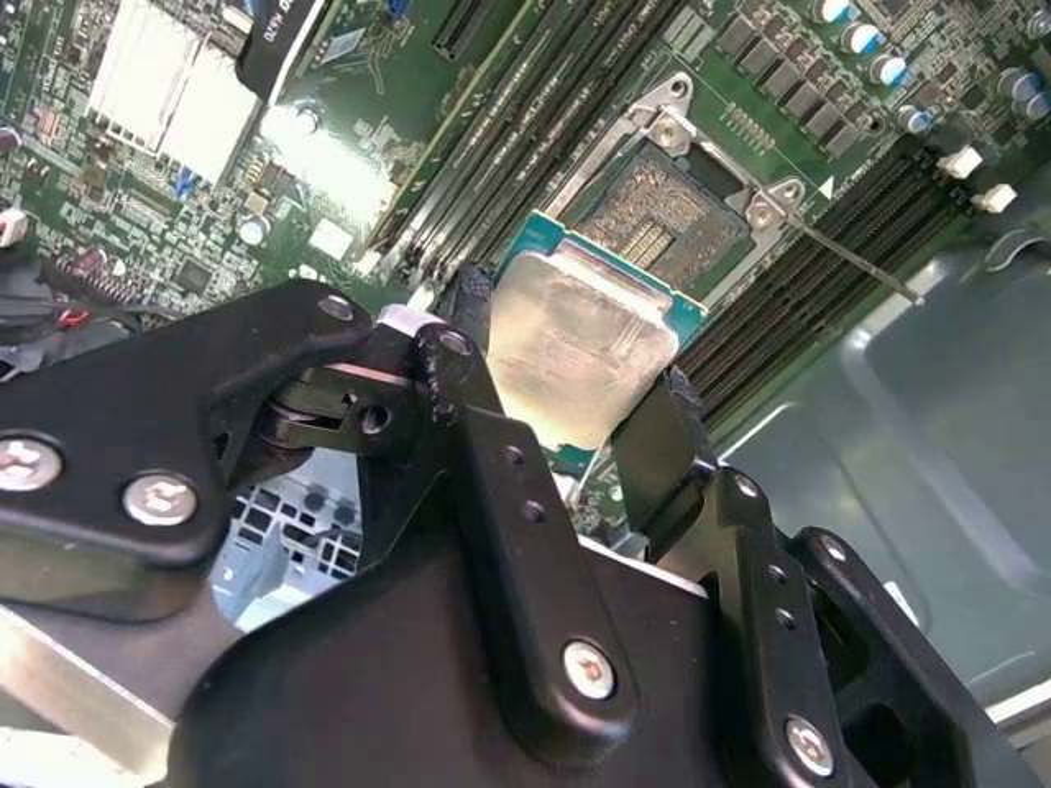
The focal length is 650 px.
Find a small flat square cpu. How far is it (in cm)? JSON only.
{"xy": [578, 337], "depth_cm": 14.2}
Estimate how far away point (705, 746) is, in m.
0.069
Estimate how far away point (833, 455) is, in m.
0.240
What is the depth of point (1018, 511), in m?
0.176
